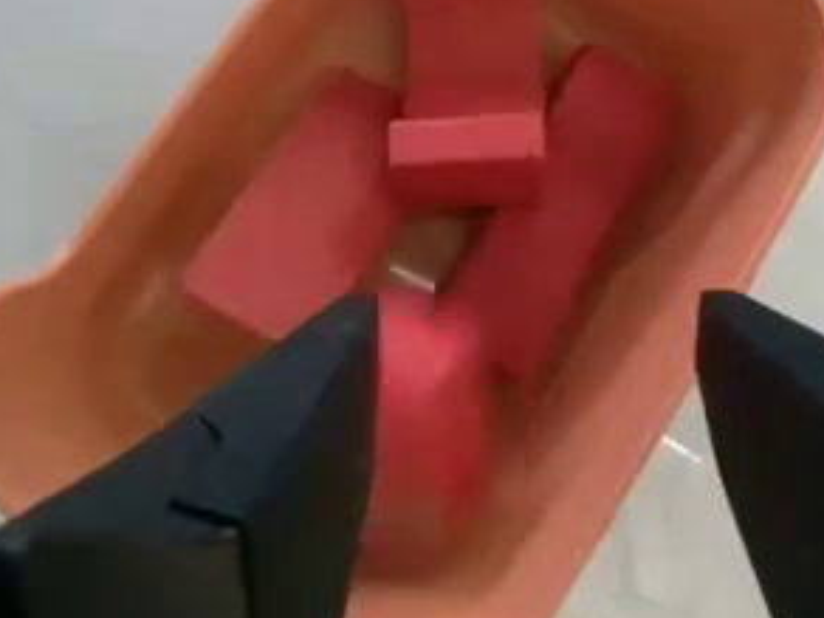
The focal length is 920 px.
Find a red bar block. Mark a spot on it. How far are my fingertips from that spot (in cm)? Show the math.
Where the fingertips would meet: pixel (563, 343), depth ≈ 10.9 cm
Red bar block: pixel (433, 419), depth ≈ 17.8 cm
Ahead = object depth - fingertip depth = 17.8 - 10.9 = 6.9 cm
Right of the fingertips ≈ -1.9 cm
Down from the fingertips ≈ 2.6 cm
Total distance = sqrt(ahead^2 + right^2 + down^2) = sqrt(6.9^2 + (-1.9)^2 + 2.6^2) = 7.6 cm
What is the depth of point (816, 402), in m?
0.08
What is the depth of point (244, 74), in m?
0.18
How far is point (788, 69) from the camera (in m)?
0.18
